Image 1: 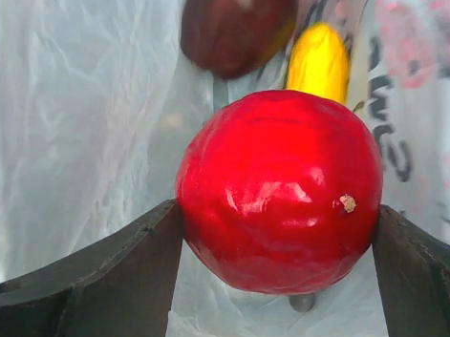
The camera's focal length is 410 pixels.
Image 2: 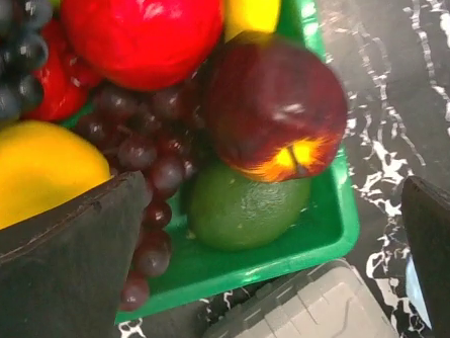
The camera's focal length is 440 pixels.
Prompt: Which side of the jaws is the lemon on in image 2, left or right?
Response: left

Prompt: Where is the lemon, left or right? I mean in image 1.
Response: right

